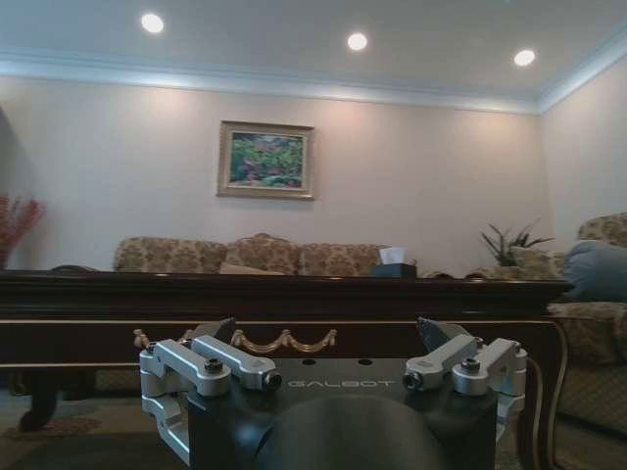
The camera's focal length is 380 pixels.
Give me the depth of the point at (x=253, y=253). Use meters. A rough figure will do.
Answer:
approximately 2.87 m
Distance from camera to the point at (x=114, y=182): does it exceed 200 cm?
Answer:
yes
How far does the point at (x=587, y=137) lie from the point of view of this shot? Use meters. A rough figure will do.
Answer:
approximately 3.27 m
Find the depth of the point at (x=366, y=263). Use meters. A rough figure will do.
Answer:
approximately 2.87 m
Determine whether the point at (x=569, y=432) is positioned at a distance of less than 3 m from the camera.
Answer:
yes
